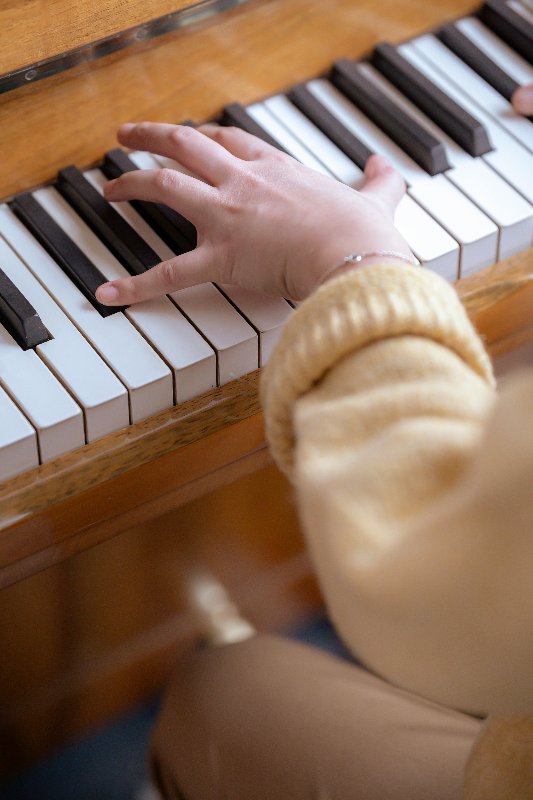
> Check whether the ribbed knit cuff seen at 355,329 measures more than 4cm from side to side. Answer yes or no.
Yes.
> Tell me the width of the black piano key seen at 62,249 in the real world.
Approximately 1.3cm.
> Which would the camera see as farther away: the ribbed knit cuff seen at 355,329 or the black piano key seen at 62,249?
The black piano key.
